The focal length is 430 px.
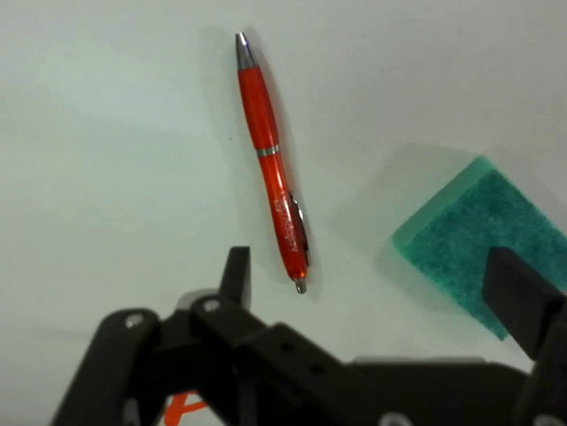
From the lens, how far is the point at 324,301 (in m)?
0.263

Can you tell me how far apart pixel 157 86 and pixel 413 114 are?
127 millimetres

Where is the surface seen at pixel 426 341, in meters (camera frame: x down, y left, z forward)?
(0.080, -0.089, 0.268)

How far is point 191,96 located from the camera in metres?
0.217

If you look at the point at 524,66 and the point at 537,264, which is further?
the point at 537,264

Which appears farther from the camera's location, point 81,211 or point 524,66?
point 81,211

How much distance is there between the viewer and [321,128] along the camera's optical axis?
0.713 ft

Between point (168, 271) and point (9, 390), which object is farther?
point (9, 390)

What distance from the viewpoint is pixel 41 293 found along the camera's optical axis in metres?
0.281

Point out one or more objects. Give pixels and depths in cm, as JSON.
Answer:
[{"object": "green sponge", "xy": [470, 237], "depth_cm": 21.5}, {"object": "red pen", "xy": [270, 171], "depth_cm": 22.0}]

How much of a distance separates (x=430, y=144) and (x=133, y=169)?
157mm

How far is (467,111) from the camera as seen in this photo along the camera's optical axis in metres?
0.207

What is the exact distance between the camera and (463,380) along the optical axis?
3.54 inches

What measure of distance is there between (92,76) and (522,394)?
0.728 ft

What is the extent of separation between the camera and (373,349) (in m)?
0.275

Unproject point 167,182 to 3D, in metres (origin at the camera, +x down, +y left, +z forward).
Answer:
(-0.017, 0.064, 0.239)

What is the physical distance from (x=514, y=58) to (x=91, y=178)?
222mm

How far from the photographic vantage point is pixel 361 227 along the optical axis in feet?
0.783
